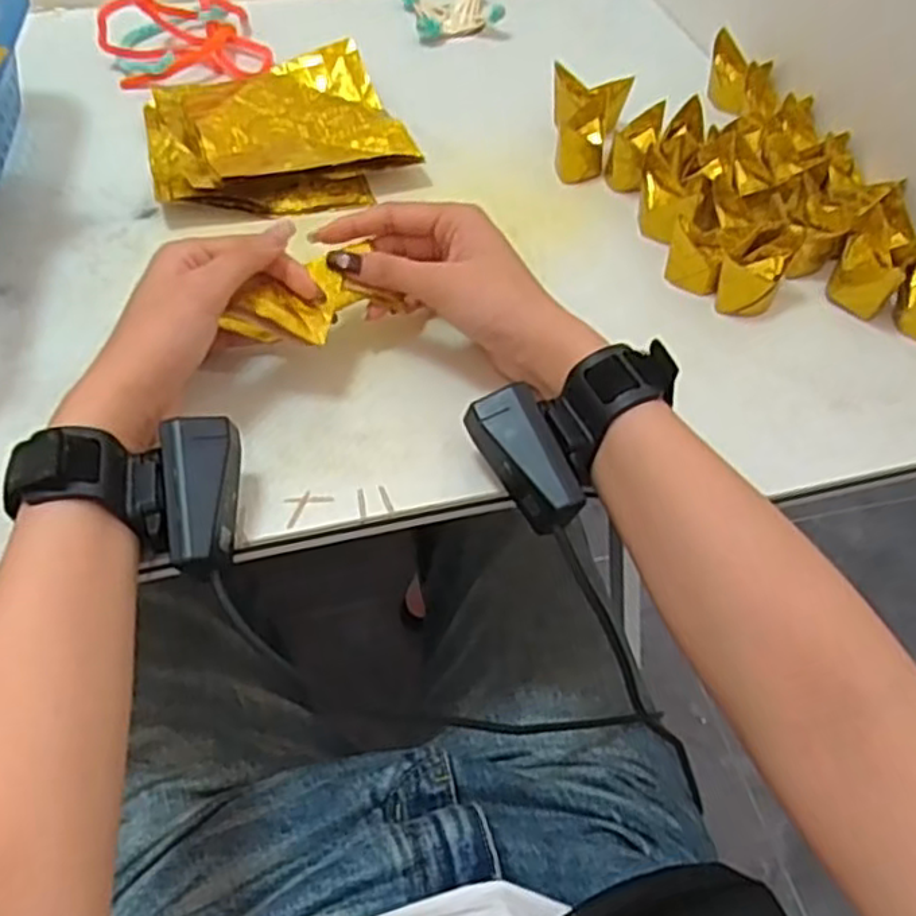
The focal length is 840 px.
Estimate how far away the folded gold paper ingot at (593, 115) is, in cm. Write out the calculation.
Endpoints: (563, 64), (563, 183)
Real size ≈ 8.6 cm
Apparent size = 183 − 64 = 119 px
Depth = focal length × real size / apparent size = 840 × 8.6 / 119 = 60.7 cm
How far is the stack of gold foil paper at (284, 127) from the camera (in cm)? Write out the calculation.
Endpoints: (154, 193), (405, 127)
Real size ≈ 18.4 cm
Apparent size = √((405 − 154)² + (193 − 127)²) = 260 px
Depth = focal length × real size / apparent size = 840 × 18.4 / 260 = 59.4 cm
